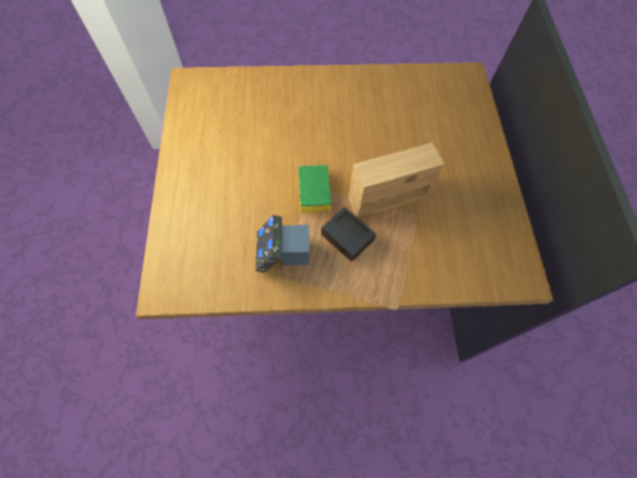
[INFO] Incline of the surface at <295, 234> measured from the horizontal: 0 deg
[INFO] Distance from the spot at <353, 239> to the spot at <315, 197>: 143 mm
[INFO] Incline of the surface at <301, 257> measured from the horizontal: 88 deg
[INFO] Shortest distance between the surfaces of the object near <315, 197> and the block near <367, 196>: 46 mm
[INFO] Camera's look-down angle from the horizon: 65 deg
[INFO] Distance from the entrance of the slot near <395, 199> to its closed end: 20 mm
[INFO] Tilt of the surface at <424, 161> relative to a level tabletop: 0 deg
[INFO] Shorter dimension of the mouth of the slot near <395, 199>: 48 mm
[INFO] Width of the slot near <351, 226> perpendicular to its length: 35 mm
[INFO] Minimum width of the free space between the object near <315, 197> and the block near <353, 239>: 29 mm
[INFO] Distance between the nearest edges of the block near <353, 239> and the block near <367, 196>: 14 mm
